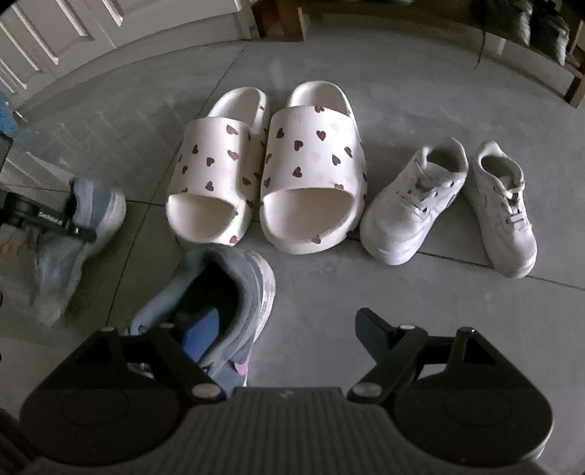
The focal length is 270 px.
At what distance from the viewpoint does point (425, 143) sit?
0.305m

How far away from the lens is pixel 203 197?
0.291 metres

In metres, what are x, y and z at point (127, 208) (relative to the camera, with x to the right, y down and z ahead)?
(-0.239, -0.056, 0.357)

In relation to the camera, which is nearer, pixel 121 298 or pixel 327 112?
pixel 327 112

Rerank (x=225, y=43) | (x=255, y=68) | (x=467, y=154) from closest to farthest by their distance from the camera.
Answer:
(x=467, y=154)
(x=255, y=68)
(x=225, y=43)

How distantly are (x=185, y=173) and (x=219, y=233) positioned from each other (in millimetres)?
75

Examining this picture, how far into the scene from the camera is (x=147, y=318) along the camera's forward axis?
19.6cm

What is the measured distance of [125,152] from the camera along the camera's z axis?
41.0cm

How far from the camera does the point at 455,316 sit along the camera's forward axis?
0.230m

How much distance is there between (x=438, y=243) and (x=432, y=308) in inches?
2.79

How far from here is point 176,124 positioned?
1.321 feet

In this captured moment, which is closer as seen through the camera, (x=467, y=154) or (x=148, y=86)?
(x=467, y=154)

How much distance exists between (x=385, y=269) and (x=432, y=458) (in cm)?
24.3

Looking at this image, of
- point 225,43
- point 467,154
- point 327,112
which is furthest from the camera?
point 225,43

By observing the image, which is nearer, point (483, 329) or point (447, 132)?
point (483, 329)

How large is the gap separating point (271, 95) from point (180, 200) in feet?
0.749

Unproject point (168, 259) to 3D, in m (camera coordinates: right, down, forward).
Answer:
(-0.143, 0.017, 0.309)

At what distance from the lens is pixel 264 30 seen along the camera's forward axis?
0.463 metres

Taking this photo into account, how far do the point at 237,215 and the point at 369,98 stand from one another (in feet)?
0.870

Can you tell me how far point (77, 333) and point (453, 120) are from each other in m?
0.636

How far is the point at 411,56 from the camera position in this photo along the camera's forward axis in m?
0.377

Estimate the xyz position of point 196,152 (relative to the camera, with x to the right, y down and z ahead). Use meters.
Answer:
(-0.094, -0.097, 0.264)

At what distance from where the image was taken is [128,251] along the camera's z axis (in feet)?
1.075
